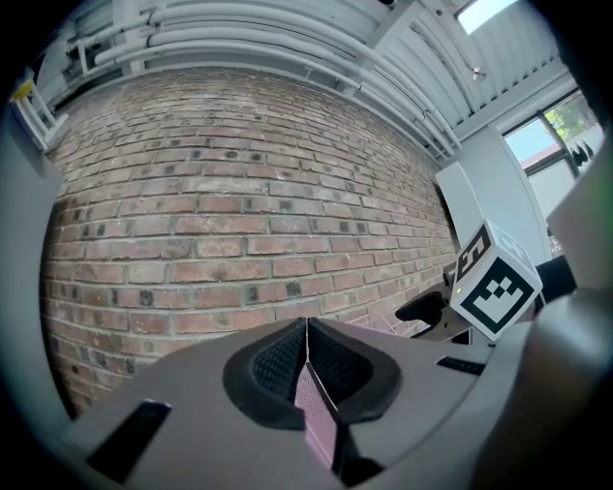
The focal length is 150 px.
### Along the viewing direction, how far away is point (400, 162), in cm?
88.0 centimeters

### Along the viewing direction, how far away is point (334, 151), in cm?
58.4 centimeters

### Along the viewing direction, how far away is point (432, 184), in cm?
110.6 centimeters

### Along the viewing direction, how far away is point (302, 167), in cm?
48.4 centimeters

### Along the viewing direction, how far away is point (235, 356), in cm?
5.4 centimeters

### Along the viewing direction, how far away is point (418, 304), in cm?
19.2 centimeters

